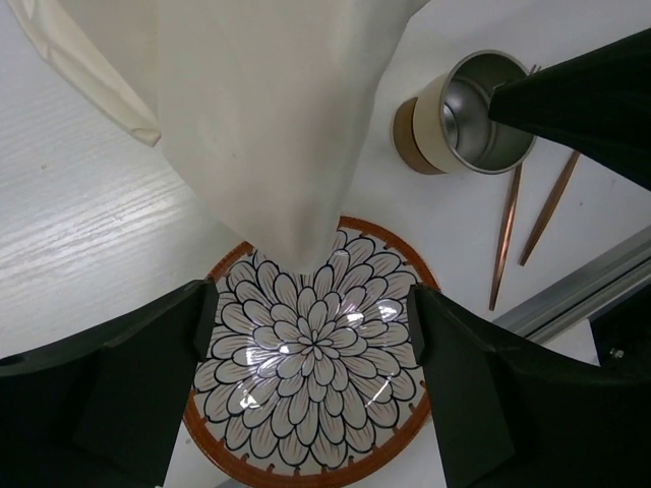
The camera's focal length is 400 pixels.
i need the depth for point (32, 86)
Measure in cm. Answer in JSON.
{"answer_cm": 24.1}
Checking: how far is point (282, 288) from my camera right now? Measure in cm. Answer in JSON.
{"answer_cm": 29.8}
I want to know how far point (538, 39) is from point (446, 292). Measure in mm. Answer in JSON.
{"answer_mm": 239}
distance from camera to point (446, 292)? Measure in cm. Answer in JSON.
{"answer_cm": 35.2}
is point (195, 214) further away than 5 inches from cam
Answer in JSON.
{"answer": true}
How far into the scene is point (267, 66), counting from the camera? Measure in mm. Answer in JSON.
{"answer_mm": 130}
